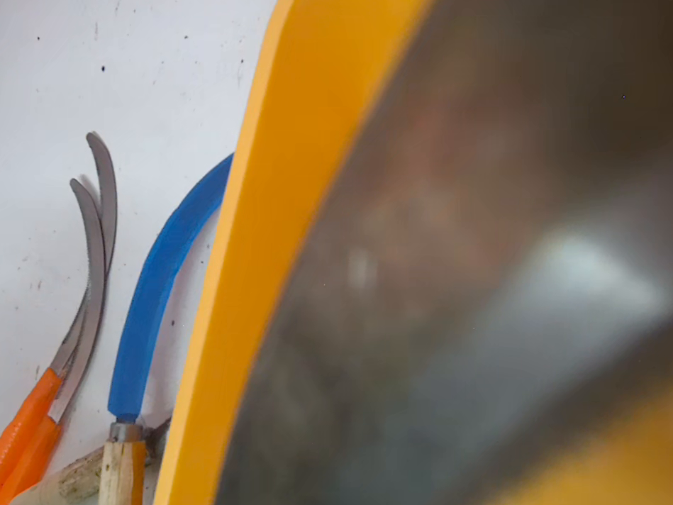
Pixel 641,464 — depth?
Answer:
Around 16.2 centimeters
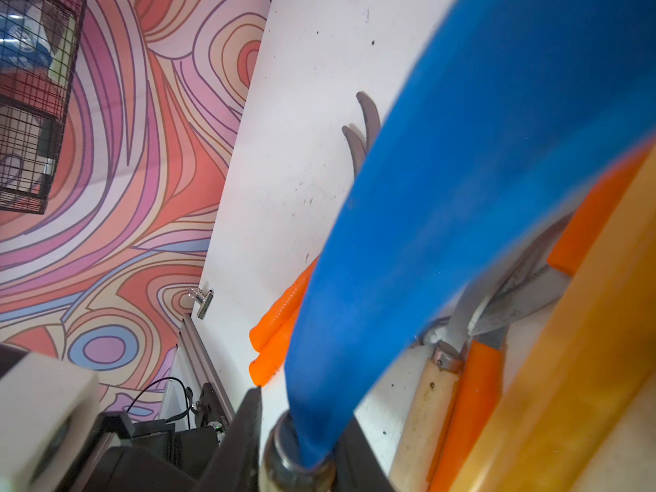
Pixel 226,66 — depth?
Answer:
Around 53.9 centimeters
